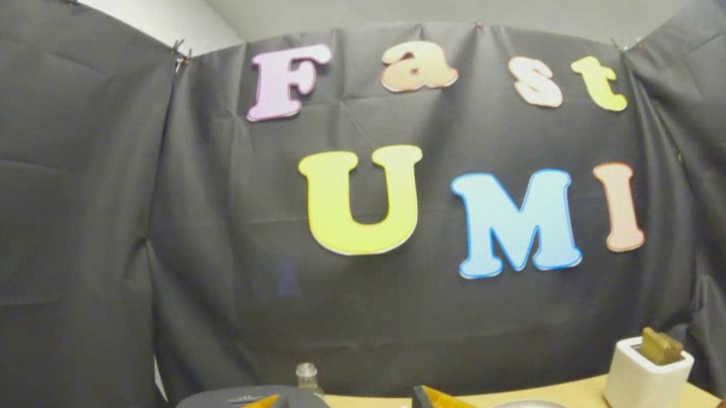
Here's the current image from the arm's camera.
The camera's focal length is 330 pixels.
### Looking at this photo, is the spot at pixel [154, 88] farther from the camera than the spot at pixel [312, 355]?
yep

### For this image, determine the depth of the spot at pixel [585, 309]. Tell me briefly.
It's about 0.751 m away.

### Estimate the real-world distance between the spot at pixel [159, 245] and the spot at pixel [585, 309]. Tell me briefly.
Looks like 1.399 m.

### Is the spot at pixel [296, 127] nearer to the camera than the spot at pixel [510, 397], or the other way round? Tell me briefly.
The spot at pixel [510, 397].

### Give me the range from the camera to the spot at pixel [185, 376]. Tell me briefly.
It's about 0.809 m away.

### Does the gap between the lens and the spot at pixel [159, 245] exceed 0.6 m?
yep

